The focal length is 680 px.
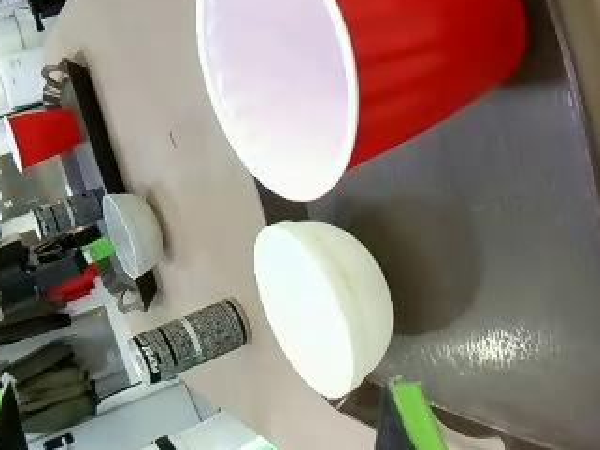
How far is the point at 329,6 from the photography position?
0.616 ft

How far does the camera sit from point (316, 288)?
0.37 meters

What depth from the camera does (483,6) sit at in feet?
0.76

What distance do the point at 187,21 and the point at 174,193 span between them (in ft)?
0.78

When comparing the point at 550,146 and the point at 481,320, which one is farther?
the point at 481,320

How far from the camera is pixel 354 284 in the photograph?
0.37 meters

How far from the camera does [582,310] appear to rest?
281mm

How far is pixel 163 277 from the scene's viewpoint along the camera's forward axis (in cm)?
90.4

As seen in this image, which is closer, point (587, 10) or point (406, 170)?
point (587, 10)

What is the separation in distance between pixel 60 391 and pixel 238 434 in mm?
3567

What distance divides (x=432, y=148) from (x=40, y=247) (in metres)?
0.62

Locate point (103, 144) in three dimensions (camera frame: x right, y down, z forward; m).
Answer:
(-0.266, -0.110, 0.893)

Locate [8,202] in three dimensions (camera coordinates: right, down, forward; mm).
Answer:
(-1899, -144, 4151)

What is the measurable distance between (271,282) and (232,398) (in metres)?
0.42

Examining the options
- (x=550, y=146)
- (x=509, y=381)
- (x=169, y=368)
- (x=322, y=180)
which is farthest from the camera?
(x=169, y=368)

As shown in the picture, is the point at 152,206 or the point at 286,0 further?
the point at 152,206

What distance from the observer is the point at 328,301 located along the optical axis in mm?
367

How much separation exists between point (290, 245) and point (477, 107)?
0.451 feet

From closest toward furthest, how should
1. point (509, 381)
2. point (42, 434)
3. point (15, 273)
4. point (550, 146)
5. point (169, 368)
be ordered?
point (550, 146) → point (509, 381) → point (169, 368) → point (15, 273) → point (42, 434)

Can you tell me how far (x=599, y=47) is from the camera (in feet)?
0.77

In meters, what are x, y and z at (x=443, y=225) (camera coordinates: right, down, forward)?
(0.076, 0.000, 0.350)

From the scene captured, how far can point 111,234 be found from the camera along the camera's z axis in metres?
0.83

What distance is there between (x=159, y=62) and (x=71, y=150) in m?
0.53
